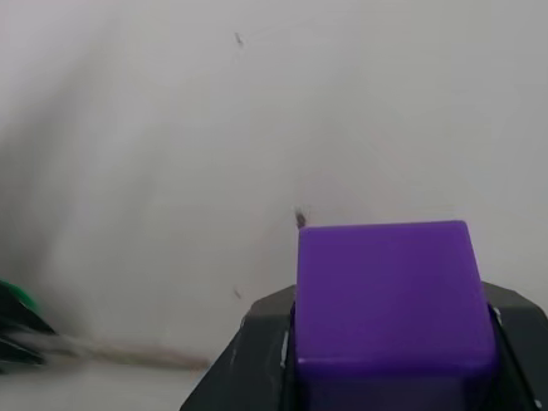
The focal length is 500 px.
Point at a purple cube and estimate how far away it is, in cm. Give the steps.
Pixel: (392, 299)
Opposite edges: (296, 336), (492, 328)
Size in pixels = sqrt((492 - 296)^2 + (336 - 328)^2) = 196 px
Real size ≈ 2.8 cm
Distance from the camera = focal length * real size / size in pixels = 500 * 2.8 / 196 = 7.1 cm
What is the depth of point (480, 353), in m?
0.067
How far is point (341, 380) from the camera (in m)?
0.069
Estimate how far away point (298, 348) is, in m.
0.070
